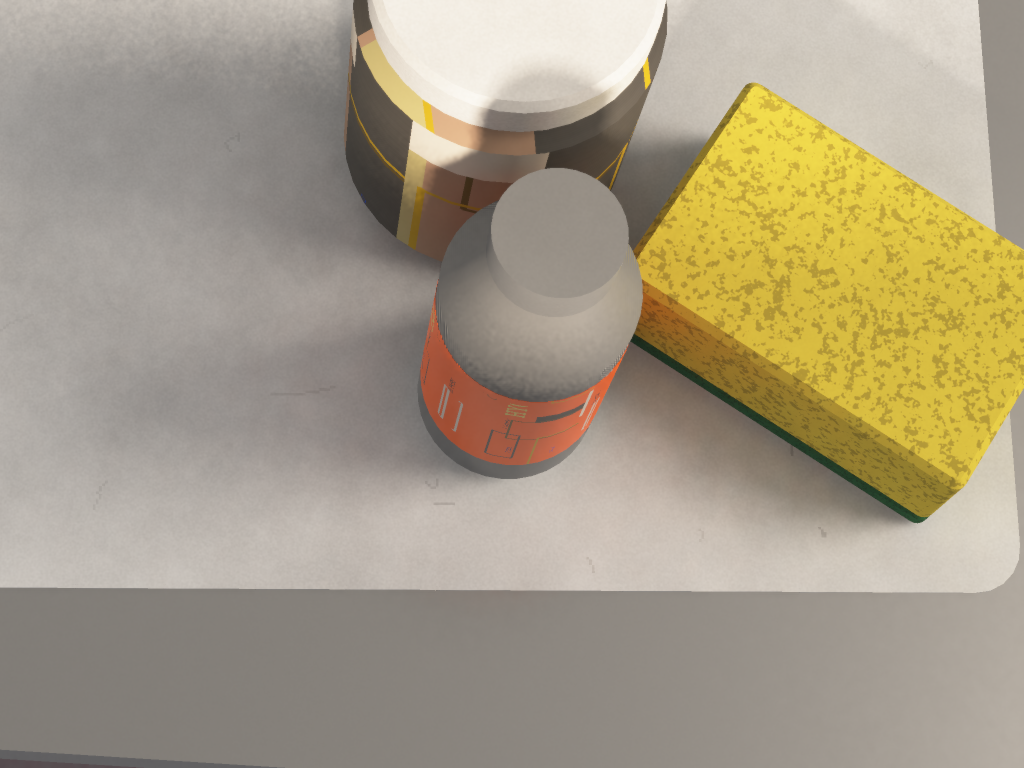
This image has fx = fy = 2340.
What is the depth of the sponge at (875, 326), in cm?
59.5
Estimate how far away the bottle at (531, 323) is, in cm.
53.2
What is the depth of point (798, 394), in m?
0.592
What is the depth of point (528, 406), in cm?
54.9
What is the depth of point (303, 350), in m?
0.621
